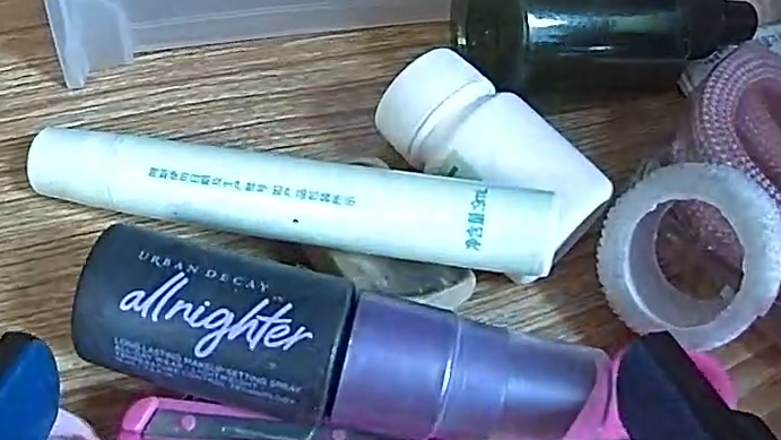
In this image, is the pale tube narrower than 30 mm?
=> yes
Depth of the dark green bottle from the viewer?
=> 147 mm
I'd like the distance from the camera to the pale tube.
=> 123 mm
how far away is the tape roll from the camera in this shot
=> 131 mm
